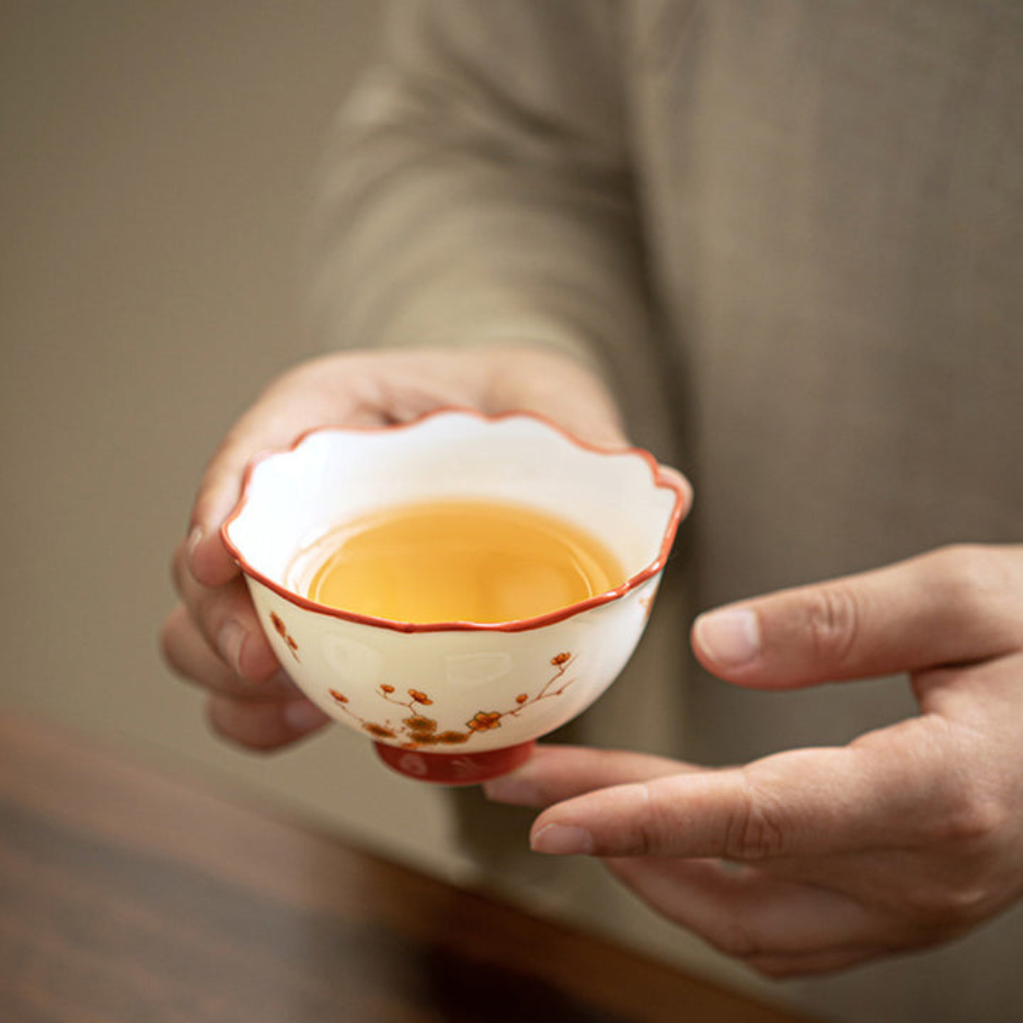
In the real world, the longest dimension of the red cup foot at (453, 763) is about 2.8 cm.
